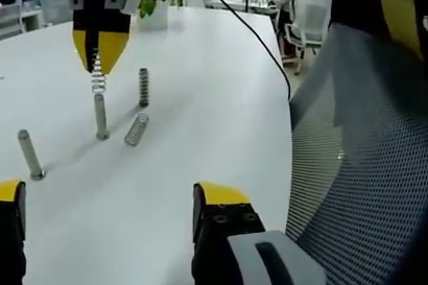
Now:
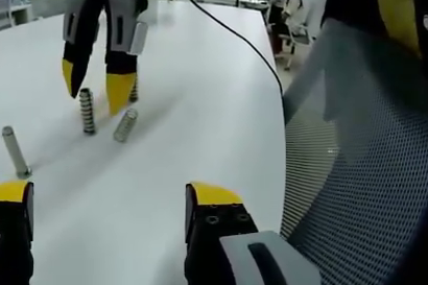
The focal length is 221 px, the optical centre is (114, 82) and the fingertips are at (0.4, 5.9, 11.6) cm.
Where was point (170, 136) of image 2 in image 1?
[180, 139]
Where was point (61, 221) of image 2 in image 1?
[70, 226]
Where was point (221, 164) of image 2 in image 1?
[229, 165]
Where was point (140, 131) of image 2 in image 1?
[151, 135]
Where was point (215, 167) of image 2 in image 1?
[223, 169]
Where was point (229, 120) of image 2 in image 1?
[237, 123]
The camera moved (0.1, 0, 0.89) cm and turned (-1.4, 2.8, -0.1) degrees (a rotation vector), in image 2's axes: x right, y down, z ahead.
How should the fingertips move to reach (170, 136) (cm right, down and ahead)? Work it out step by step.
Match in image 1: (180, 139)
Lens distortion: small
Without the rotation = (180, 139) rotated by (1.4, -2.8, 0.1) degrees = (168, 133)
Shift in y = 133 - 136 = -3 px, too small to triangulate
Estimated depth ~ 25.3 cm
Right of the camera ~ 6.8 cm
Down from the camera ~ 6.4 cm
Offset = (right, down, depth) - fingertips = (6.8, 6.4, 25.3) - (0.4, 5.9, 11.6) = (6.4, 0.5, 13.7) cm
Is that point where the fingertips would close? no
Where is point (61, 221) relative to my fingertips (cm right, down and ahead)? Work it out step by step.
Match in image 1: (70, 226)
Lens distortion: too large to triangulate
Estimated depth ~ 15.5 cm
Right of the camera ~ -4.5 cm
Down from the camera ~ 11.7 cm
Offset = (right, down, depth) - fingertips = (-4.5, 11.7, 15.5) - (0.4, 5.9, 11.6) = (-4.9, 5.8, 3.9) cm
Is that point where the fingertips would close? no
